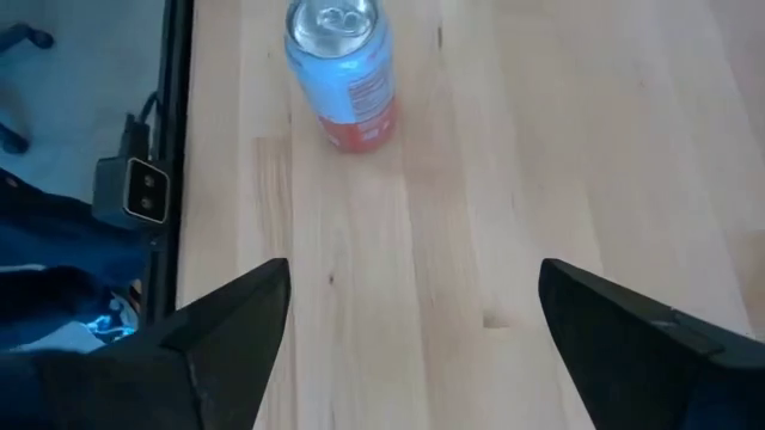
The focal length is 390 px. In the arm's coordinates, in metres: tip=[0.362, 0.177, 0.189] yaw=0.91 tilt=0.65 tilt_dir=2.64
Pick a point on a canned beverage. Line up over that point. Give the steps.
Canned beverage: pixel (338, 37)
Where the gripper would land: (427, 311)
Gap right in the picture ≈ -0.042 m
Gap up in the picture ≈ 0.142 m
Picture right, in the arm's axes = (cos(yaw), sin(yaw)) = (cos(0.91), sin(0.91)) = (0.614, 0.790)
Picture up, in the arm's axes = (-sin(yaw), cos(yaw)) = (-0.790, 0.614)
Move = gap right · picture right + gap up · picture up = -0.042 · (0.614, 0.790) + 0.142 · (-0.790, 0.614) = (-0.138, 0.054) m
Goal = tip + move = (0.362, 0.177) + (-0.138, 0.054) = (0.224, 0.231) m
Length of the move = √((-0.138)² + 0.054²) = 0.148 m
Lined up to begin with (within 0.02 m)? 0.148 ≥ 0.02, so no
